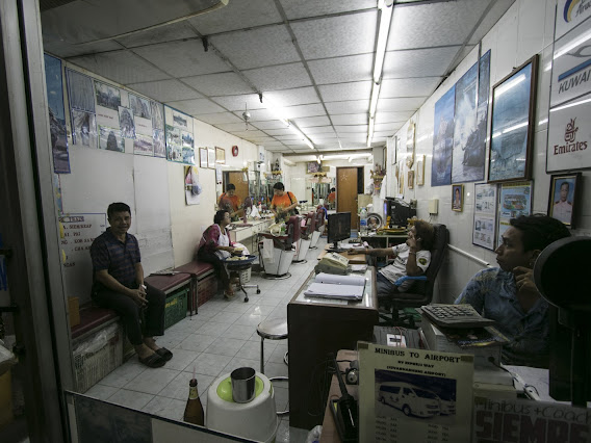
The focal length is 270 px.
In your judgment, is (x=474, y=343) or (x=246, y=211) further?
(x=246, y=211)

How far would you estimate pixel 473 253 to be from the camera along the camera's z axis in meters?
2.82

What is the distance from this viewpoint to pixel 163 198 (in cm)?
415

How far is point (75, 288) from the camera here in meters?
2.87

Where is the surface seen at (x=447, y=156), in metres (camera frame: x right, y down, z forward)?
(1.86, -0.80, 3.40)

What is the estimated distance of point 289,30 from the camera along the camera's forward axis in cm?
239

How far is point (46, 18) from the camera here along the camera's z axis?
6.04 ft

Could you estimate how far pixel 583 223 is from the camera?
1.46 m

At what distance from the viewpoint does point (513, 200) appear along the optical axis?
83.7 inches

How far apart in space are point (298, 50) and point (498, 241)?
254 centimetres

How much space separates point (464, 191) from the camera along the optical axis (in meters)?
3.01

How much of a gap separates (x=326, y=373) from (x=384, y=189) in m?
7.41

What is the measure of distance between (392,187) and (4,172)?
25.0 ft

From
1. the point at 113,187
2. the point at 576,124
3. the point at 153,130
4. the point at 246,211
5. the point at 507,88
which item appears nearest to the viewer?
the point at 576,124

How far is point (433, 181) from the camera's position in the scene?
4.03 metres

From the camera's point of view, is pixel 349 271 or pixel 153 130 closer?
pixel 349 271

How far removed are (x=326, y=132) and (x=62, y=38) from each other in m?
5.22

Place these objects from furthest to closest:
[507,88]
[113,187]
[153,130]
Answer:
[153,130]
[113,187]
[507,88]

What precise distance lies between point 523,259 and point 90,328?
3256 mm

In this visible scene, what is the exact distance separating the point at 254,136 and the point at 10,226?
20.8ft

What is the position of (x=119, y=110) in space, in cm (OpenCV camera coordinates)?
(-223, -140, 344)

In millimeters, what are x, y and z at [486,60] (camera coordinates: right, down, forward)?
(1751, -1476, 2554)

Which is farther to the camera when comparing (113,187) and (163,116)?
(163,116)
